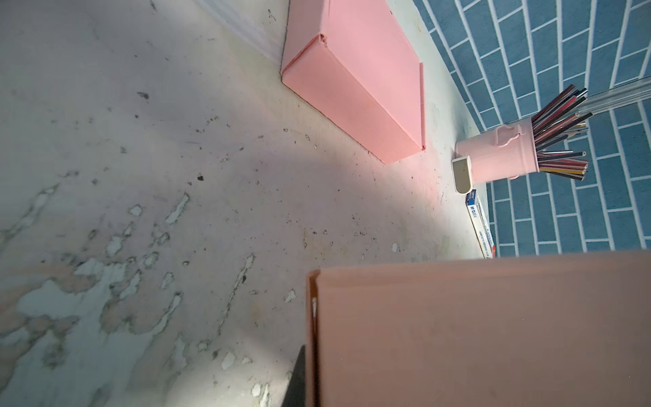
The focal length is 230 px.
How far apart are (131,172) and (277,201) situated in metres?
0.077

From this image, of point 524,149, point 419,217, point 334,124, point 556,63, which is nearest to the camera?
point 334,124

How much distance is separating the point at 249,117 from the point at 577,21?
0.665m

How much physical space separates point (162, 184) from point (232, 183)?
1.36 inches

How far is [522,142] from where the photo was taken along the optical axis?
390 millimetres

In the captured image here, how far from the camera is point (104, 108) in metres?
0.097

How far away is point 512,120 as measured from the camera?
2.238 ft

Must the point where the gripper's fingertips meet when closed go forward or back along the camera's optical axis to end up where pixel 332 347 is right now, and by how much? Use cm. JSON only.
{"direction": "back", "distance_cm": 4.1}

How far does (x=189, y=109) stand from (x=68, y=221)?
0.230ft

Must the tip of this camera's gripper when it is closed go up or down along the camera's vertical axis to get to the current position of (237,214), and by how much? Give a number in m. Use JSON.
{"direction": "up", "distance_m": 0.055}

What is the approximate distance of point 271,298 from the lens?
0.467 feet

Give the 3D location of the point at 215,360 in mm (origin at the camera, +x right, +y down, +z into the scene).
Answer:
(-52, 65, 117)

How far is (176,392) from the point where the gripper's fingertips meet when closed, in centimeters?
6.8

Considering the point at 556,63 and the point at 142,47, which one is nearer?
the point at 142,47

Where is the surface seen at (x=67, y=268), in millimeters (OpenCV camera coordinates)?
(-93, 16, 85)

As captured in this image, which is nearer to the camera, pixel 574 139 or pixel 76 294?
pixel 76 294

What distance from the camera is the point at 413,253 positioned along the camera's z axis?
0.287 metres

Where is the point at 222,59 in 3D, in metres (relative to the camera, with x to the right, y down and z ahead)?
(-0.056, -0.091, 0.137)

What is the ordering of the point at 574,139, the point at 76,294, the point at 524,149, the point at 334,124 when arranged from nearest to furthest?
the point at 76,294
the point at 334,124
the point at 524,149
the point at 574,139

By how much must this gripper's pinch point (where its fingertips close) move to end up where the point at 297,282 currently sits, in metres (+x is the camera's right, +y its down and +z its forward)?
(-0.013, -0.012, 0.063)

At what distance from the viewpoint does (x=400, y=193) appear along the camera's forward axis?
27.8 cm

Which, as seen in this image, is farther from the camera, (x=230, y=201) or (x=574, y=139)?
(x=574, y=139)

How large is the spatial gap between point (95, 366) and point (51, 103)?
9.6 cm

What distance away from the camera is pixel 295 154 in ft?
0.551

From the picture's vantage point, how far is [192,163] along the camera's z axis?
119 millimetres

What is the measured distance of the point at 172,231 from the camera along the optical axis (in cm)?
11.0
